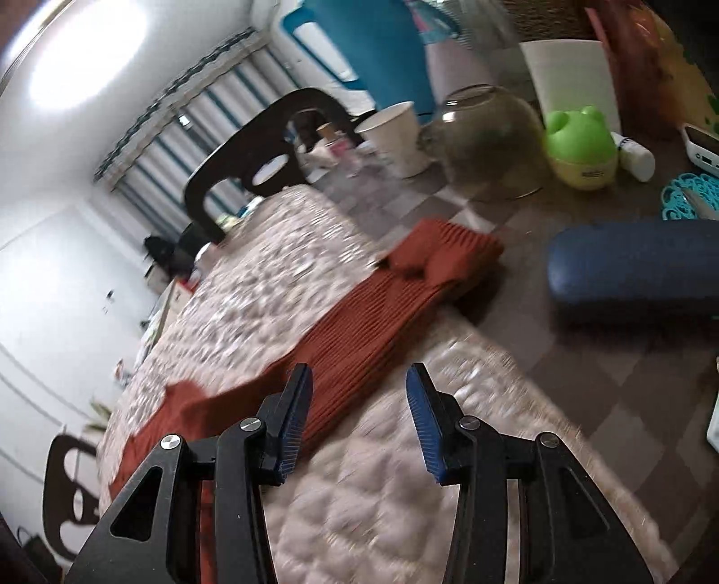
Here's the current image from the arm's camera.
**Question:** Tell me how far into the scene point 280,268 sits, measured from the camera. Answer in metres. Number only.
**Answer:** 0.303

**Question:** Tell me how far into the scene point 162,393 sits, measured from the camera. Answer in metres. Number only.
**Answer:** 0.339

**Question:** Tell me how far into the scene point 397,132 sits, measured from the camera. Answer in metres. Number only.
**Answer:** 0.248

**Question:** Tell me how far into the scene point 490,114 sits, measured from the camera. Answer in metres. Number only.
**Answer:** 0.166

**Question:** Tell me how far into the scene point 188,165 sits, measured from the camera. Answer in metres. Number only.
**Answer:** 3.079

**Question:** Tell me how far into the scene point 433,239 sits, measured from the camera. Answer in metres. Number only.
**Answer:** 0.172

